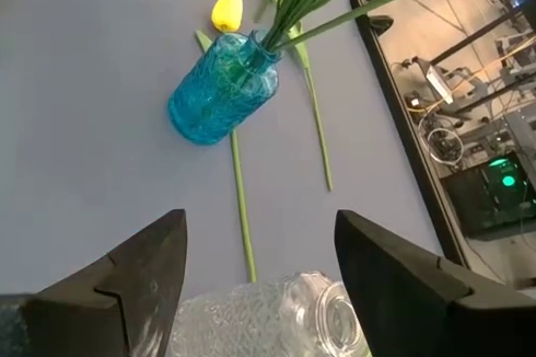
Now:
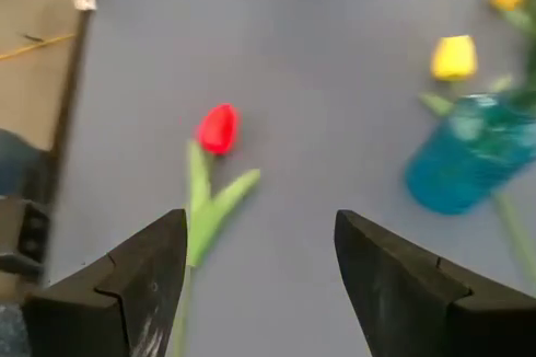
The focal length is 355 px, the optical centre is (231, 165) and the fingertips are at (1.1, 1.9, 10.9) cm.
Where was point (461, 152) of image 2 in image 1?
[217, 86]
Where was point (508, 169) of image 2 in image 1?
[249, 107]
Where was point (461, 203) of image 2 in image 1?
[212, 134]
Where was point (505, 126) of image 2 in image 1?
[255, 64]
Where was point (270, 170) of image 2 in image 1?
[5, 40]
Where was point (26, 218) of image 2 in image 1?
out of view
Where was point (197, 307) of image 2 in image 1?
out of view
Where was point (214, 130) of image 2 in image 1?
out of view
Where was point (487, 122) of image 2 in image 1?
[241, 55]
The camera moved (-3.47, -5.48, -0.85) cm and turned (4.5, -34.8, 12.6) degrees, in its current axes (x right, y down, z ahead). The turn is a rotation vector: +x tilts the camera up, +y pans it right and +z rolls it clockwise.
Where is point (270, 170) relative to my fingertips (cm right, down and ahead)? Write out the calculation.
In image 1: (5, 40)
Lens distortion: small
Corrected for the turn = (5, 40) rotated by (-4.5, 34.8, -12.6) degrees = (231, 110)
Parallax in y = 110 − 170 = -60 px
Pixels from centre = 110 − 165 = -55 px
Depth = (focal length × move down − pixels from centre × move ahead) / parallax = (355 × (-5.48) − (-55) × (-0.85)) / (-60) = (-1945.4 − 46.75) / (-60) = -1992.15 / (-60) = 33.2 cm
Right of the camera = (x − centre x) × depth / focal length = (270 − 231) × 33.2 / 355 = 3.6 cm
Down from the camera = (y − centre y) × depth / focal length = (170 − 165) × 33.2 / 355 = 0.5 cm
From the fingertips = (right, down, depth) − fingertips = (3.6, 0.5, 33.2) − (1.1, 1.9, 10.9) = (2.5, -1.4, 22.3) cm
If I closed now, would that point be between the fingertips? no
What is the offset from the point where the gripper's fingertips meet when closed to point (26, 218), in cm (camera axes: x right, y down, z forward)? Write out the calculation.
In image 1: out of view, so can't triangulate
Depth ≈ 25.0 cm
Right of the camera ≈ -14.6 cm
Down from the camera ≈ 3.8 cm
From the fingertips = (right, down, depth) − fingertips = (-14.6, 3.8, 25.0) − (1.1, 1.9, 10.9) = (-15.7, 1.9, 14.1) cm
If I closed now, would that point be between the fingertips? no
